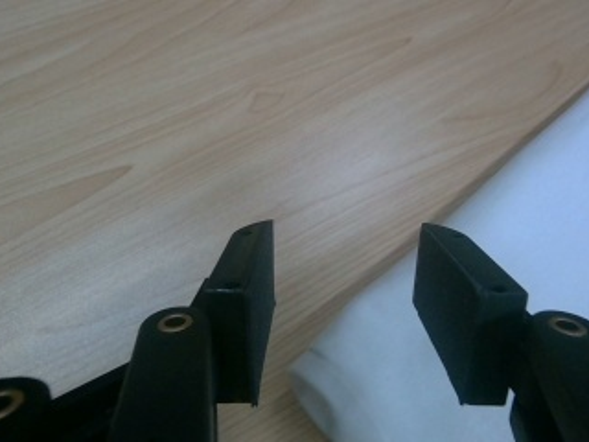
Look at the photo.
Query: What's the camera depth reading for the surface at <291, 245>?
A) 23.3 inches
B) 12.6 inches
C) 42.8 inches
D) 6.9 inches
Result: D) 6.9 inches
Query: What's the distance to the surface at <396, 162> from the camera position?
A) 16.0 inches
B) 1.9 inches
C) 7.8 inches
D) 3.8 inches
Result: C) 7.8 inches
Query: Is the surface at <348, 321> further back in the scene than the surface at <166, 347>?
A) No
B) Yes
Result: B) Yes
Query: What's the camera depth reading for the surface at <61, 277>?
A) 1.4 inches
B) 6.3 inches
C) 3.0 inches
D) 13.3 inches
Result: B) 6.3 inches
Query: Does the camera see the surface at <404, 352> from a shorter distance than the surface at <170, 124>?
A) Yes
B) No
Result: A) Yes
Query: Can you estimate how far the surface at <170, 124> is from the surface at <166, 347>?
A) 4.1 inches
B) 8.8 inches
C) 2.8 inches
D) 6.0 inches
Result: D) 6.0 inches
